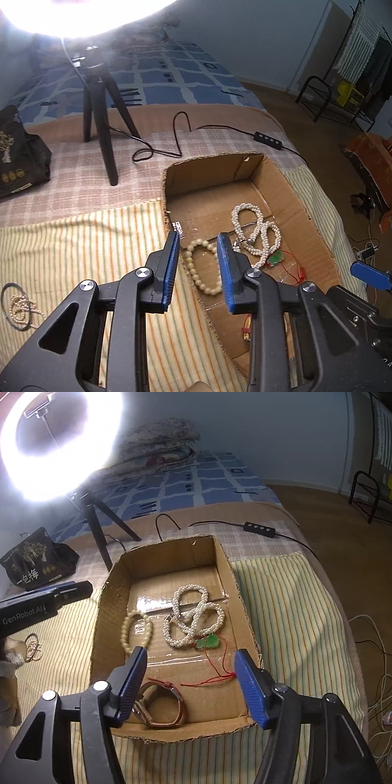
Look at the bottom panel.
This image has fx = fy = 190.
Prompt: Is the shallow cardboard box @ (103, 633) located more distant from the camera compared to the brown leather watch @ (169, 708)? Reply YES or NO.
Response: YES

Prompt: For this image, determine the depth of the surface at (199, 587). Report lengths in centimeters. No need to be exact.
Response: roughly 28 cm

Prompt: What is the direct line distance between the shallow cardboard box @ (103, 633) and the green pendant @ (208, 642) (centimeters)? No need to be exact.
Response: roughly 14 cm

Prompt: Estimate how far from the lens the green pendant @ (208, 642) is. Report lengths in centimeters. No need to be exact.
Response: roughly 23 cm

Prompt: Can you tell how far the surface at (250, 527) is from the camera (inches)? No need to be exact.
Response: roughly 15 in

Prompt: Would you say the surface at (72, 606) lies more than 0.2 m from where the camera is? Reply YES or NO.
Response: YES

